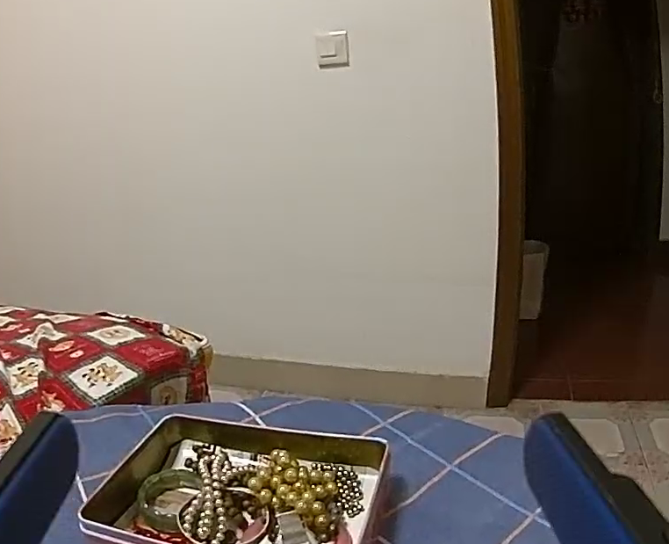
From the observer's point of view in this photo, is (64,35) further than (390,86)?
Yes

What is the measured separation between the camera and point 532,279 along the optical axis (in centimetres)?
206.1

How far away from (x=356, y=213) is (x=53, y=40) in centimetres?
119.9

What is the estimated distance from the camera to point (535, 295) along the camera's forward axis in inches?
82.77

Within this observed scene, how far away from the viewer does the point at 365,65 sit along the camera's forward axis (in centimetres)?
135.3

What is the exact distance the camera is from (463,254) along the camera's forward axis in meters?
1.449

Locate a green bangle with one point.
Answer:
(172,496)

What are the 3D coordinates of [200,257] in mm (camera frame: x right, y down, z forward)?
(-417, -46, 1646)

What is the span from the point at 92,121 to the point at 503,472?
1648 mm

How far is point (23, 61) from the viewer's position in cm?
159.1

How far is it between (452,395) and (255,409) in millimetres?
1176

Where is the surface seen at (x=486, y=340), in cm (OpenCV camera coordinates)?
(44.3, 19.8, 151.3)

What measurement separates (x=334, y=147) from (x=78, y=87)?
35.40 inches

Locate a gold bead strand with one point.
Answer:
(295, 482)

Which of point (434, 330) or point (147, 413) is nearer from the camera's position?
point (147, 413)

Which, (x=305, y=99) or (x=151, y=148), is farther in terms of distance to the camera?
(x=151, y=148)

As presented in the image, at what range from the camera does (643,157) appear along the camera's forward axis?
2584 mm

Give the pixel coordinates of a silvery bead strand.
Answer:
(216,500)

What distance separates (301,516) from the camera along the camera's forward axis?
351 mm

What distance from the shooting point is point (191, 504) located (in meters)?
0.359
